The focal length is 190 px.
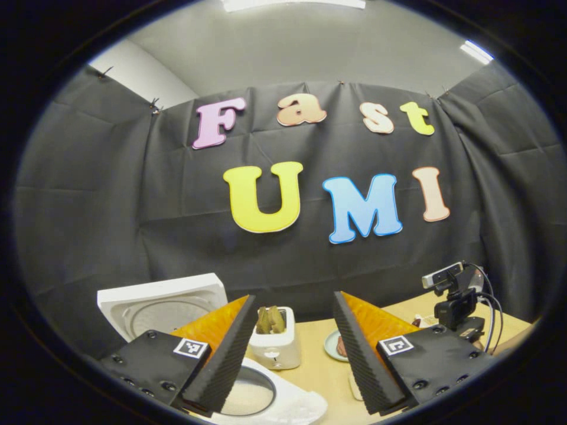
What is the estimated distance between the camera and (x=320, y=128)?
0.868m

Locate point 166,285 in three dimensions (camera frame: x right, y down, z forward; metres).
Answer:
(-0.212, 0.148, 0.271)

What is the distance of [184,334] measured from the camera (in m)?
0.078

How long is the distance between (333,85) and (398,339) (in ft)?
4.276

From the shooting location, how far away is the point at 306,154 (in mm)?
862

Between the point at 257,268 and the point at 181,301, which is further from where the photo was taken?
the point at 257,268

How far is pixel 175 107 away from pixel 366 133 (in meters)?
1.216

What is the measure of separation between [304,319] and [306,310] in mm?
61

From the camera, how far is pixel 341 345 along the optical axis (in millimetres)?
500

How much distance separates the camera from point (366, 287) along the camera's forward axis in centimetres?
77.2

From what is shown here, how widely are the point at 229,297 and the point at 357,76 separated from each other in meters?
2.886

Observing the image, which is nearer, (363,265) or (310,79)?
(363,265)

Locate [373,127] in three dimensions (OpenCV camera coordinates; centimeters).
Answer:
(48.3, -52.5, 84.5)

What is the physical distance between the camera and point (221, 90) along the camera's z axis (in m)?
2.062

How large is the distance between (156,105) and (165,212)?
0.980 metres

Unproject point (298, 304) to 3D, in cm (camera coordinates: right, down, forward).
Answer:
(6.7, 48.8, 78.7)

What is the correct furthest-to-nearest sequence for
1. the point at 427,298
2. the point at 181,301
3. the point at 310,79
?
the point at 310,79, the point at 427,298, the point at 181,301

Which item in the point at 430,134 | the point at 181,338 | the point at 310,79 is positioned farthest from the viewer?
the point at 310,79

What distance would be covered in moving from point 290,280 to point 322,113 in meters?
0.978

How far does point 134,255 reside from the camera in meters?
0.706

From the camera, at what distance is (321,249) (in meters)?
0.810

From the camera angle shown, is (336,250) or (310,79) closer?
(336,250)

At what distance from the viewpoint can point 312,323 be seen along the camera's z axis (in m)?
0.711
